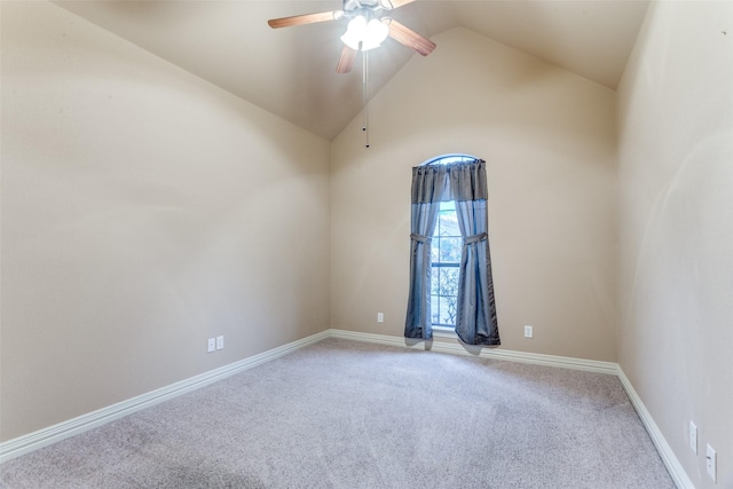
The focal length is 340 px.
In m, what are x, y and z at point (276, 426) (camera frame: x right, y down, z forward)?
(-0.58, 1.18, 2.21)

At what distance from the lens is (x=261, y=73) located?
313 centimetres

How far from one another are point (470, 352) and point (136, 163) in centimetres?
352

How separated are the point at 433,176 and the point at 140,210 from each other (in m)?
2.83

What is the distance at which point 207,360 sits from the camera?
296cm

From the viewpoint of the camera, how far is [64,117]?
2.10 metres

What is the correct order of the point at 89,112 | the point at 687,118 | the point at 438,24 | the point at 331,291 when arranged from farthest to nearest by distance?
the point at 331,291 > the point at 438,24 > the point at 89,112 > the point at 687,118

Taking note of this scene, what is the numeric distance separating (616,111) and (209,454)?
4.14 m

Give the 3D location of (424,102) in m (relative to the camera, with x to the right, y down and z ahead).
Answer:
(0.68, -1.66, 4.00)

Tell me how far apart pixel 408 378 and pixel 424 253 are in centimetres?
143

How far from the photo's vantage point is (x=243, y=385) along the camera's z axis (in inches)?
114

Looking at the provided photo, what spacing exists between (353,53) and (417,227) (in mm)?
2004

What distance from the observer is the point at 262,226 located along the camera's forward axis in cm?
350

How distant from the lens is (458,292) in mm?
3705

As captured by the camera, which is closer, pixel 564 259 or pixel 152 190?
pixel 152 190

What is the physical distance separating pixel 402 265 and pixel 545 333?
5.42ft

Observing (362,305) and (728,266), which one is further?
(362,305)

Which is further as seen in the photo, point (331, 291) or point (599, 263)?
point (331, 291)

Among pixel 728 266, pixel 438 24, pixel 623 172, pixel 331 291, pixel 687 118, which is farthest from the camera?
pixel 331 291

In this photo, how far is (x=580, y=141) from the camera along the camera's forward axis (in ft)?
10.8

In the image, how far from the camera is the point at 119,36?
92.4 inches

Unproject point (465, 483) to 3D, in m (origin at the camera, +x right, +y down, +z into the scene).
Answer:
(0.48, 1.17, 1.67)

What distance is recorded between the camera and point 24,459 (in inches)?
73.7
